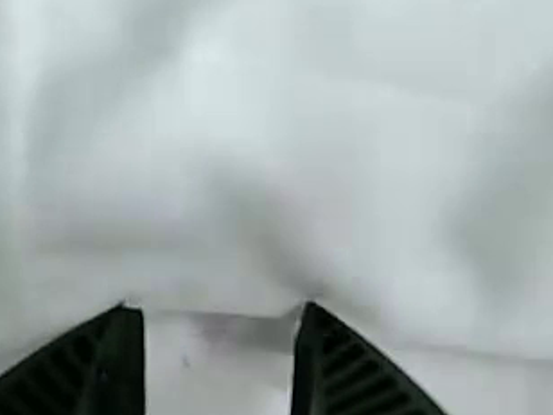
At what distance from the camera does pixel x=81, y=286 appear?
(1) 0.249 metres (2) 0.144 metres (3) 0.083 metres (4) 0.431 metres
2
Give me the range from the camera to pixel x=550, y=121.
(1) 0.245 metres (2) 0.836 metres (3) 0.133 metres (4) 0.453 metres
3
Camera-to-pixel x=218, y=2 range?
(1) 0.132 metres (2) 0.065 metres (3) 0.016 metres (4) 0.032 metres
1
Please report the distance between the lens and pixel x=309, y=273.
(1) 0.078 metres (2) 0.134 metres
2
